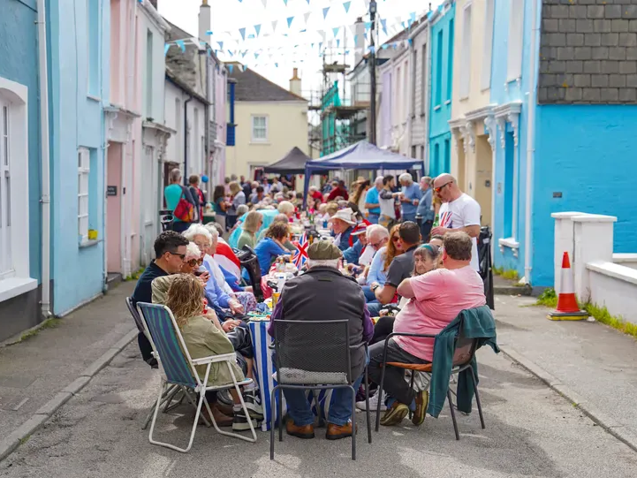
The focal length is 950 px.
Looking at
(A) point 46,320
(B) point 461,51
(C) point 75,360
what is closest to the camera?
(C) point 75,360

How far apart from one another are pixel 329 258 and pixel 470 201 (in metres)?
3.91

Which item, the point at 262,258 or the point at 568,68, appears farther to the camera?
the point at 568,68

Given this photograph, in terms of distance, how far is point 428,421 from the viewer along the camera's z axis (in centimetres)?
734

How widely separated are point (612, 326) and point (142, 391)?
618cm

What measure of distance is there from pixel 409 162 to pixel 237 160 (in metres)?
35.2

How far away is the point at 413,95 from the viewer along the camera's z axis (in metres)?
30.0

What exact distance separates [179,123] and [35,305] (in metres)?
17.7

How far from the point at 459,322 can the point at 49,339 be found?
18.6 feet

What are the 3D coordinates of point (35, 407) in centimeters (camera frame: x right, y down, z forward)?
(-222, 133, 748)

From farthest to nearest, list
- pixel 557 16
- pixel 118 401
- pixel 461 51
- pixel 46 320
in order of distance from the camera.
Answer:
pixel 461 51 > pixel 557 16 > pixel 46 320 > pixel 118 401

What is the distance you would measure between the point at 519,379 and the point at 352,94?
131ft

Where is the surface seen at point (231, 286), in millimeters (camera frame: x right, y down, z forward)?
(-913, 498, 9943)

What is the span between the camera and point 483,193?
20.5 meters

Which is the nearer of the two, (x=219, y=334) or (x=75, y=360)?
(x=219, y=334)

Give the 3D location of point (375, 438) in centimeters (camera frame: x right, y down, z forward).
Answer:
(40, 142, 680)

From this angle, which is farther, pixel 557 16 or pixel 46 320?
pixel 557 16

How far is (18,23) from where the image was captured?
1079 cm

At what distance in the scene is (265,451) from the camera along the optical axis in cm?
642

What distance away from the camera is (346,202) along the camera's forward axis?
17.8m

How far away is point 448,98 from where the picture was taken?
2388cm

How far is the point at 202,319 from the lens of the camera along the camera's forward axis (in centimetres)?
662

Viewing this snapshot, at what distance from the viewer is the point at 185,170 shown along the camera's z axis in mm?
30209
